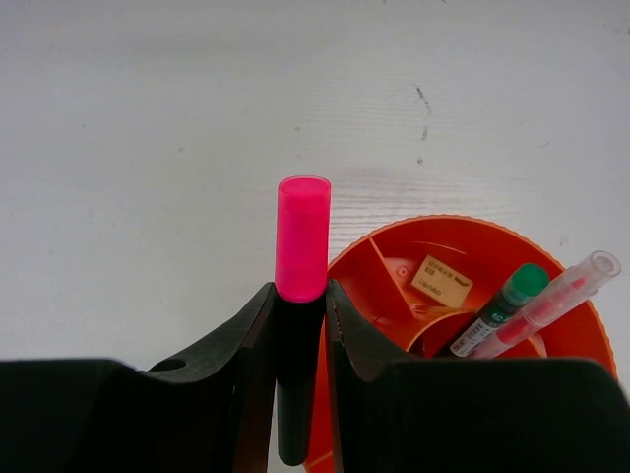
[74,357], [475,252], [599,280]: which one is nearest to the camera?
[599,280]

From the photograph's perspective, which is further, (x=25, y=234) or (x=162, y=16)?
(x=162, y=16)

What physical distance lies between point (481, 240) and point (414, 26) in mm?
197

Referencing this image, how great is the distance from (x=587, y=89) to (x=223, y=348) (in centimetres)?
34.3

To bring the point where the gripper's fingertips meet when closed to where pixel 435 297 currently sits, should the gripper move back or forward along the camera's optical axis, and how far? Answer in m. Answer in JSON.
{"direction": "forward", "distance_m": 0.085}

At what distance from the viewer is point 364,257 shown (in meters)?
0.186

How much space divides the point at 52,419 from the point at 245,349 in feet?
0.173

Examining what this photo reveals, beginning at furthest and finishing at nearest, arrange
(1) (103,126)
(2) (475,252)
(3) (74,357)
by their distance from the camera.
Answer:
(1) (103,126), (3) (74,357), (2) (475,252)

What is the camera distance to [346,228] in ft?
0.910

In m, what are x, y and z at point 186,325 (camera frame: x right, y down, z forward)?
(-0.089, 0.059, 0.266)

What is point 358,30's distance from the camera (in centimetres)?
30.2

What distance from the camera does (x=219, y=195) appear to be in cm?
28.0

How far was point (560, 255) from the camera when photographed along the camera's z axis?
277mm

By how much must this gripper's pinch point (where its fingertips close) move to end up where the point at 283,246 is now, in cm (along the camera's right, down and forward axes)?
(-0.5, -1.7, -2.9)

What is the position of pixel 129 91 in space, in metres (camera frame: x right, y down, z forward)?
(-0.142, -0.112, 0.291)

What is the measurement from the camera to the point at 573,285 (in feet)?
0.367

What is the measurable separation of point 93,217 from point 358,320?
24.9cm

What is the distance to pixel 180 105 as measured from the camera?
0.951 ft

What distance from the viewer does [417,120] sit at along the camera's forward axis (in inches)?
11.45

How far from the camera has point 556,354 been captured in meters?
0.202

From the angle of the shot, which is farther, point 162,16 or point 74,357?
point 162,16

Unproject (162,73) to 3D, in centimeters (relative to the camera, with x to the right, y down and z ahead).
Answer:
(-11.7, -12.6, 29.4)

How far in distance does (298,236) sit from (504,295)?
73mm

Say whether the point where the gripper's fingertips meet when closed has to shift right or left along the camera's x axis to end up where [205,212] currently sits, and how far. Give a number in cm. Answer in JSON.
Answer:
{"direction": "left", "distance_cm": 7.5}

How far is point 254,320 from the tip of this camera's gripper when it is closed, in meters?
0.048

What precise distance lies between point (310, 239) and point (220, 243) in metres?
0.171

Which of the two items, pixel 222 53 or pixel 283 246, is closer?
pixel 283 246
